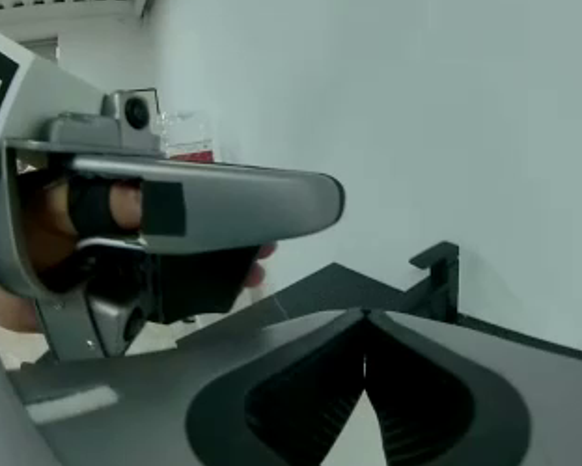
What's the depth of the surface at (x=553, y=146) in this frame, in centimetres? That's 27.3 centimetres.
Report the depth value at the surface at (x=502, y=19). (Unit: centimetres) I'd estimate 25.7 centimetres.
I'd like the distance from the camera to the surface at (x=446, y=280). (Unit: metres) Approximately 0.455 metres.
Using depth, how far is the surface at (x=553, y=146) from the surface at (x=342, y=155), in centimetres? Estimated: 47.9 centimetres.
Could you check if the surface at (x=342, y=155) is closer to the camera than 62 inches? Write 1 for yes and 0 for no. 1
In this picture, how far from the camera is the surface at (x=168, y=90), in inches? Somewhere near 91.1 inches.
